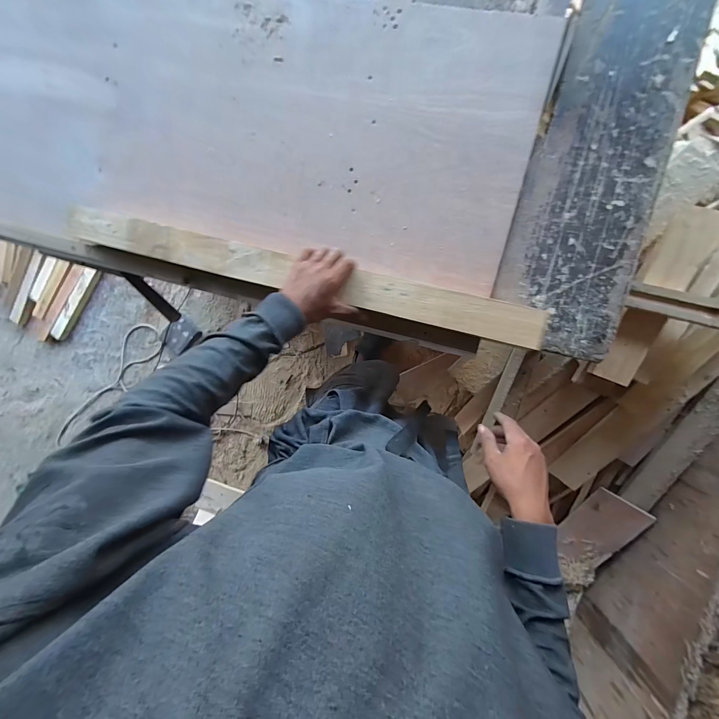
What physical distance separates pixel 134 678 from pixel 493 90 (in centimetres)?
74.5

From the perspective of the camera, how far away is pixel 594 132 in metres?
0.516

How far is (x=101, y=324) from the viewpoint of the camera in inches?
65.96

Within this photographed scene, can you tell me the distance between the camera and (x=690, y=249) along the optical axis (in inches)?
32.14

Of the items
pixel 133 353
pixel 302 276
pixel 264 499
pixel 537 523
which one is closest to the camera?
pixel 264 499

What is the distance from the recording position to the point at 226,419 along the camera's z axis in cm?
158.2

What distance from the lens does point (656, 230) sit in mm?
926

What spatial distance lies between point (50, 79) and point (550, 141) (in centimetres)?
94.0

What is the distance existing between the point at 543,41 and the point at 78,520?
2.746ft

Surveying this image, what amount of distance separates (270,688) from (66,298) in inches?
84.47

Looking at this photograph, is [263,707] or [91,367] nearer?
[263,707]

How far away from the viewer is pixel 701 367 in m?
0.923

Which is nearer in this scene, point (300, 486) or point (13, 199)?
point (300, 486)

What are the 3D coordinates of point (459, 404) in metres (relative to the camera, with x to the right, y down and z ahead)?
(0.407, 0.184, 1.308)

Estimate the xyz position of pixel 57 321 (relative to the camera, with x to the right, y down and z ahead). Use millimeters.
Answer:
(-1563, -198, 1673)

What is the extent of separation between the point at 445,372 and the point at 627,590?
1058 millimetres

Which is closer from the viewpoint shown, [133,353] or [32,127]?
[32,127]

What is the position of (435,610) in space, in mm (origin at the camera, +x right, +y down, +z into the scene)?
(47, 156, 201)

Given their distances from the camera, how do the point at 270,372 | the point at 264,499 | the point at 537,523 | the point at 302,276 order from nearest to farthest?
the point at 264,499
the point at 537,523
the point at 302,276
the point at 270,372

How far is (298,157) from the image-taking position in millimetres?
576

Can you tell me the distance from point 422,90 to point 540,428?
1041 millimetres

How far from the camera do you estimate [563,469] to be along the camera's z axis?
1.163 metres

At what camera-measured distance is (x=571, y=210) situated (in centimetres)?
52.3
